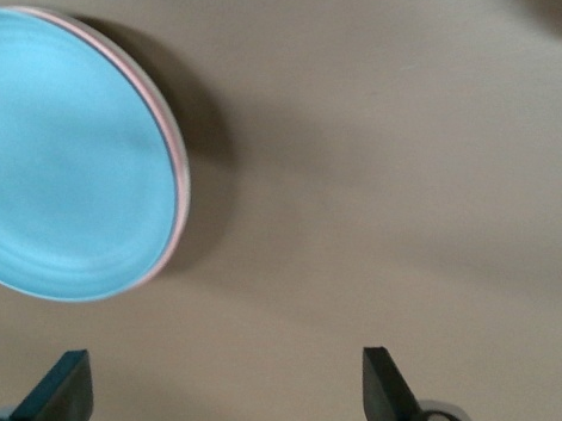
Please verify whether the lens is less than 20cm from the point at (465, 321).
No
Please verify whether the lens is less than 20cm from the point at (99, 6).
No
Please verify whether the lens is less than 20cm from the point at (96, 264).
No
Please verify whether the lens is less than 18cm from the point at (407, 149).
No
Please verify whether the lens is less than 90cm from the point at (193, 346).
Yes
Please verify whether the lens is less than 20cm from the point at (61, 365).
Yes
